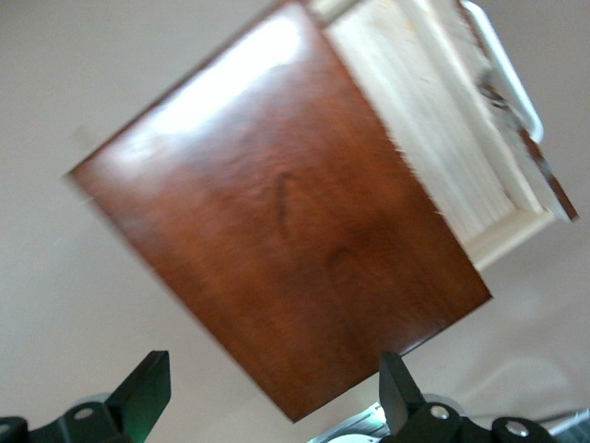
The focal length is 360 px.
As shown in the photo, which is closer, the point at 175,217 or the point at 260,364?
the point at 175,217

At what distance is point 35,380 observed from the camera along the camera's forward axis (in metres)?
0.60

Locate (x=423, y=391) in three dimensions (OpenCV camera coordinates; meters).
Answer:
(0.227, 0.300, 0.641)

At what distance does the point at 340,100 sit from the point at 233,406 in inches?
22.13

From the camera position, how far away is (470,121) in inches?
15.10

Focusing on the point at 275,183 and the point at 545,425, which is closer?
the point at 275,183

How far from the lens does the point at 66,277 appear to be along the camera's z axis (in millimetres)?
559

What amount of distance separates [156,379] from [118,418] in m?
0.03

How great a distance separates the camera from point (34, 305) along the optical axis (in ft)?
1.87

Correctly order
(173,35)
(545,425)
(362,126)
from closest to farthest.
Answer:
(362,126), (173,35), (545,425)

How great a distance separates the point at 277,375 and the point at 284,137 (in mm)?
243

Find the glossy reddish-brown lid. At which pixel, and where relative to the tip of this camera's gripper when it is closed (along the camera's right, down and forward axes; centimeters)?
[277, 221], offset (-0.9, -6.6, 16.8)

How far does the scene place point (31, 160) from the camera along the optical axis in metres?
0.51

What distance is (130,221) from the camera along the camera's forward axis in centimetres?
32.8

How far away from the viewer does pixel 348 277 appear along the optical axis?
1.149ft

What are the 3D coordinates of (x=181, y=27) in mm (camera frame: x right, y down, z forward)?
(-156, -265, 473)

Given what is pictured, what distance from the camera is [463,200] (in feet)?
1.38

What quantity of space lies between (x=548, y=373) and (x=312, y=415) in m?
0.43
